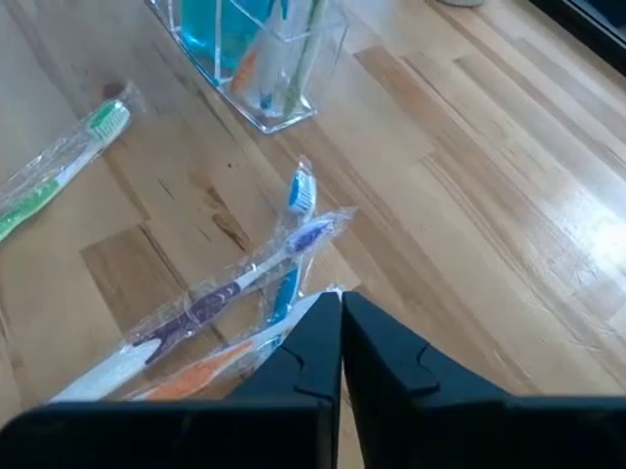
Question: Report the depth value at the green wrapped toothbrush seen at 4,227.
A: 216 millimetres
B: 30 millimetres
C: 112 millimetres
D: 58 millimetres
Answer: A: 216 millimetres

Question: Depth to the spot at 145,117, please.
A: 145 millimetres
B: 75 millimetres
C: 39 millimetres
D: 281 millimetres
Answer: D: 281 millimetres

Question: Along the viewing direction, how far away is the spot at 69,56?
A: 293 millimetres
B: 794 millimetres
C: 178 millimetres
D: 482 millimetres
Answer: A: 293 millimetres

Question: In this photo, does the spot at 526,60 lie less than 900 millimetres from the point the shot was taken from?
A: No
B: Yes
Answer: B: Yes

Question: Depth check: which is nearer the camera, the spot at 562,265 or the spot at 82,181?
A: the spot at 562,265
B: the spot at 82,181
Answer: B: the spot at 82,181

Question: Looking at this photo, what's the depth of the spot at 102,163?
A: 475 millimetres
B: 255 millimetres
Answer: B: 255 millimetres

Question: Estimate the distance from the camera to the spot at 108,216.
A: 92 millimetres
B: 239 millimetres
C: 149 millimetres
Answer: B: 239 millimetres

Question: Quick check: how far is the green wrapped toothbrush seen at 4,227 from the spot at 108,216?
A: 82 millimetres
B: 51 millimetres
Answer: B: 51 millimetres

